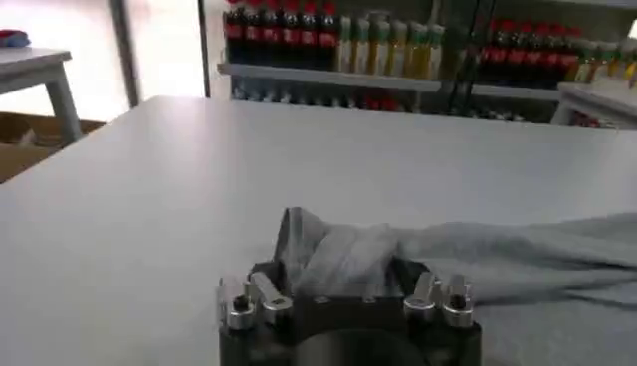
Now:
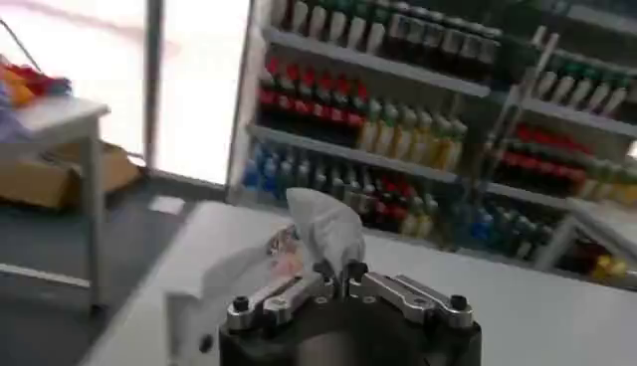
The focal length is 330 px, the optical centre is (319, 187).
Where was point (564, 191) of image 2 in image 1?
[556, 80]
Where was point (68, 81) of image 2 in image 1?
[25, 34]
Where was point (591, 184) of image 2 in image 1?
[585, 69]
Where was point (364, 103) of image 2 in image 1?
[334, 20]
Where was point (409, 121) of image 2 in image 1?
[383, 32]
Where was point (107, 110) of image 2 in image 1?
[69, 57]
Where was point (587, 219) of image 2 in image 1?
[581, 96]
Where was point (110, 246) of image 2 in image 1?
hidden
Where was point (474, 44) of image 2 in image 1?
out of view
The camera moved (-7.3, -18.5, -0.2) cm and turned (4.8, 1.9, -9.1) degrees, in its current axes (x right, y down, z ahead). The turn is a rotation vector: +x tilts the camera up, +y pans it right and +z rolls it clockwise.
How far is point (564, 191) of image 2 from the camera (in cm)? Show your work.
Same point in image 1: (556, 80)
Lens distortion: small
With the camera's turn undone = (556, 80) rotated by (-4.8, -1.9, 9.1) degrees = (547, 148)
Parallax in y = 148 − 191 = -43 px
Pixels from centre = 148 − 187 = -39 px
Depth = (focal length × move down − pixels from centre × move ahead) ÷ parallax = (330 × (-18.5) − (-39) × (-0.2)) ÷ (-43) = (-6105 − 7.8) ÷ (-43) = -6112.8 ÷ (-43) = 142.2 cm
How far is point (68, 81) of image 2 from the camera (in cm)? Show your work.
Same point in image 1: (25, 34)
Lens distortion: small
With the camera's turn undone = (25, 34) rotated by (-4.8, -1.9, 9.1) degrees = (43, 18)
Parallax in y = 18 − 81 = -63 px
Pixels from centre = 18 − 187 = -169 px
Depth = (focal length × move down − pixels from centre × move ahead) ÷ parallax = (330 × (-18.5) − (-169) × (-0.2)) ÷ (-63) = (-6105 − 33.8) ÷ (-63) = -6138.8 ÷ (-63) = 97.4 cm
